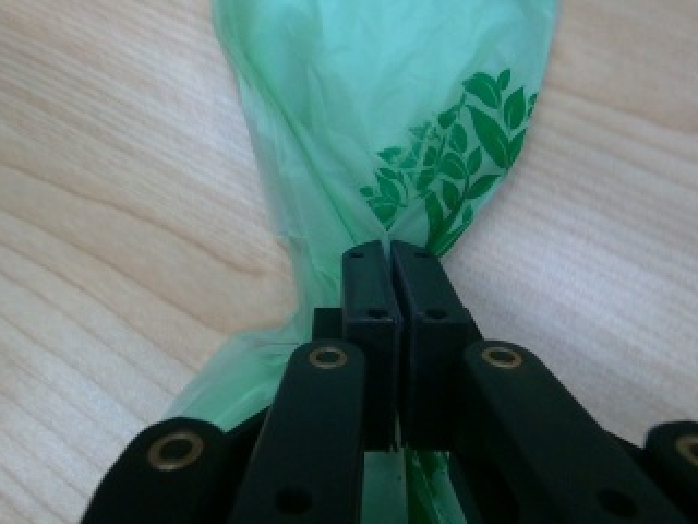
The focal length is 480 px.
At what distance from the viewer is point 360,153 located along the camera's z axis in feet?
0.350

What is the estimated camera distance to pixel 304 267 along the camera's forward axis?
0.100 meters

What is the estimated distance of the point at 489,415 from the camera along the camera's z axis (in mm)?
63

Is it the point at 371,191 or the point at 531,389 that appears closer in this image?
the point at 531,389

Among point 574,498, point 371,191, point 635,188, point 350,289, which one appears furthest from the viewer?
point 635,188

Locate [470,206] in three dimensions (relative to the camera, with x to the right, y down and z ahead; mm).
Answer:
(26, -12, 101)

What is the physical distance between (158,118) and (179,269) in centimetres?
4.3

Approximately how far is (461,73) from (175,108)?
0.247 ft

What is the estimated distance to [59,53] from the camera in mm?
131

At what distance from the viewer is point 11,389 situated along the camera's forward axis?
0.110 metres

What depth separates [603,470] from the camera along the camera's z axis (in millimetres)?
52

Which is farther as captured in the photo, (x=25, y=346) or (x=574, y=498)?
(x=25, y=346)

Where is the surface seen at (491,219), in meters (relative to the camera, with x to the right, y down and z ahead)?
(0.034, -0.010, 0.115)

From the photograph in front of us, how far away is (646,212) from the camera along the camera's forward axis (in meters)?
0.123

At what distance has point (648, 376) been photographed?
11.4cm

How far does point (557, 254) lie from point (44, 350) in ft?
0.421

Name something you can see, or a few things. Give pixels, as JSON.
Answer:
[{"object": "film", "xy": [389, 121]}]

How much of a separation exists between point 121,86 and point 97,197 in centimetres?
3.3
